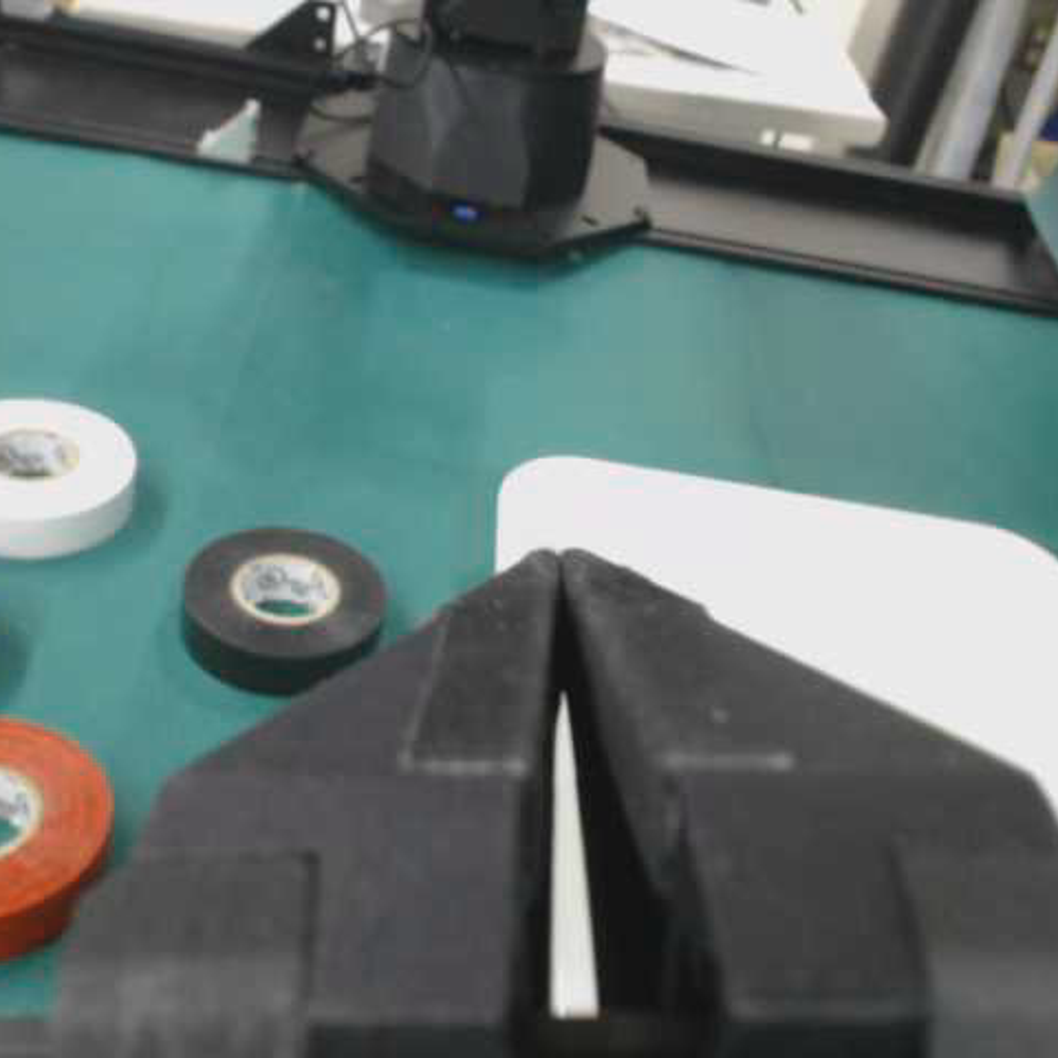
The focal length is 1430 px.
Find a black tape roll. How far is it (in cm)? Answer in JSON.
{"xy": [285, 605], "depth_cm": 51.1}
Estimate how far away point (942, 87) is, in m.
3.114
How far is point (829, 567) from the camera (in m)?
0.555
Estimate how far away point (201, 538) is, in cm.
53.8
